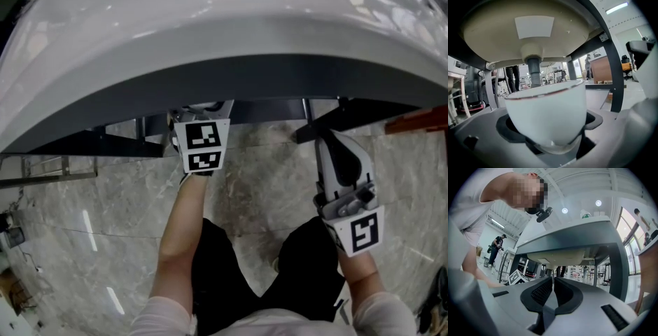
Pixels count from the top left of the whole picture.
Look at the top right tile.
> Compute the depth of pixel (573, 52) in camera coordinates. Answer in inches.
14.2 inches.
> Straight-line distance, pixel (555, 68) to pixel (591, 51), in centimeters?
249.9 centimeters.
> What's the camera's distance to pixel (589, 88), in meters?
0.307 meters.
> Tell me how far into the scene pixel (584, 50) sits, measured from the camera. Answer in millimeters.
268 millimeters.
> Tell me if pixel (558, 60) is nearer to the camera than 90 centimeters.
Yes.
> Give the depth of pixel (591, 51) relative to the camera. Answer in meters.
0.236 meters.
